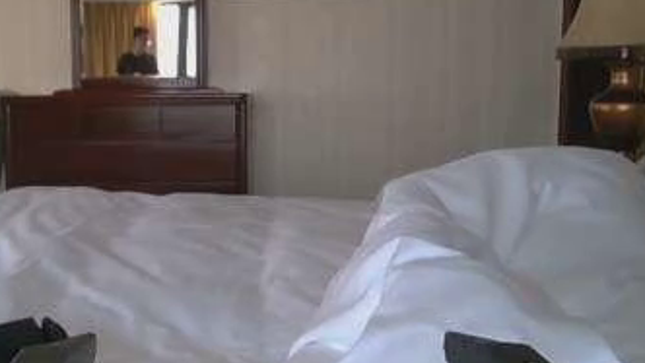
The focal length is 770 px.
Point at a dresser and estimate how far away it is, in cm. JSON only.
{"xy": [160, 142], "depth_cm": 353.0}
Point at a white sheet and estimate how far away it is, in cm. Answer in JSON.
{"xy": [199, 288], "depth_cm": 108.7}
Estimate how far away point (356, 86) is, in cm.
388.9
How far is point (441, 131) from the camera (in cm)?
387.7
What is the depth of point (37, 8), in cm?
396.4
